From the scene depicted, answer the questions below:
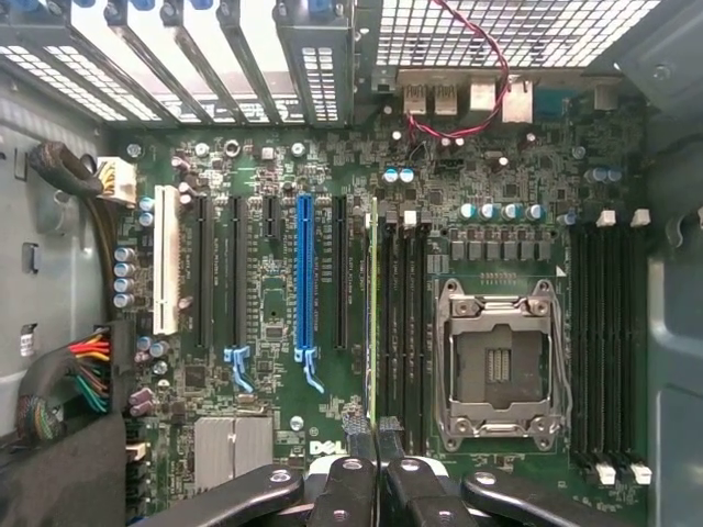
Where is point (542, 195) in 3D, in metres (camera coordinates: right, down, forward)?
(0.117, -0.044, 0.263)

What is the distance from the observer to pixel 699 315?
22.9 centimetres

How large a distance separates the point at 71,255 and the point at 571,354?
29.3cm

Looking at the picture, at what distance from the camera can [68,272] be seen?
0.231 meters

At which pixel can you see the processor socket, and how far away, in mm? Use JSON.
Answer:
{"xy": [499, 363], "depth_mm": 259}

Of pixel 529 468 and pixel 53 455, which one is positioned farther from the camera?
pixel 529 468

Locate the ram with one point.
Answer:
(372, 306)

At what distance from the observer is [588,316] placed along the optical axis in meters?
0.261

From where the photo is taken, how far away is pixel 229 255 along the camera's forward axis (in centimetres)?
25.8

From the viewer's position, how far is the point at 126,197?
0.252m

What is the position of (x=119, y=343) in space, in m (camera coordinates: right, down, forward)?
(-0.131, 0.042, 0.243)

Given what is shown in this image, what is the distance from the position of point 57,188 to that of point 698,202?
1.071ft

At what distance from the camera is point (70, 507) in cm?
19.1

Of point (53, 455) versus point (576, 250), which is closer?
point (53, 455)

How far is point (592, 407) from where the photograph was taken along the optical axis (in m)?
0.257

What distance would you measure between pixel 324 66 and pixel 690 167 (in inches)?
7.91

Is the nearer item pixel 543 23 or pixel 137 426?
pixel 543 23

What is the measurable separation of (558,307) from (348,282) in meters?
0.129

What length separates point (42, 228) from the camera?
21.0 cm
